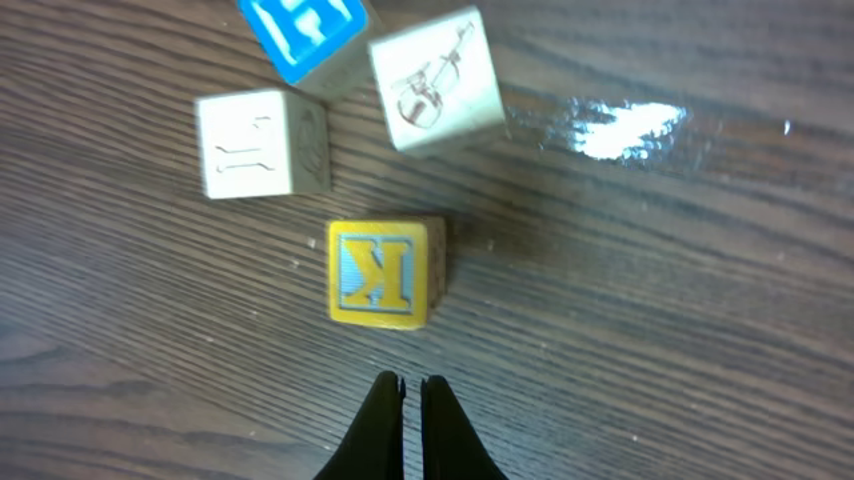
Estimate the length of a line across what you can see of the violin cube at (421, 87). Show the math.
Physical size ≈ 3.0 cm
Opposite edges: (382, 98), (493, 70)
Apparent size = √((493 − 382)² + (98 − 70)²) = 114 px
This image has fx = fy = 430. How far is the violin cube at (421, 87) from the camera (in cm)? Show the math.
Depth = focal length × physical size / apparent size = 430 × 3.0 / 114 = 11.3 cm
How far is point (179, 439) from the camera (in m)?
0.18
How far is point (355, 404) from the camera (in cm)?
16.4
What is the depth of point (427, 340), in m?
0.15
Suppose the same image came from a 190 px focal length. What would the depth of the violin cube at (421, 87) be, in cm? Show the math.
Depth = focal length × physical size / apparent size = 190 × 3.0 / 114 = 5.0 cm
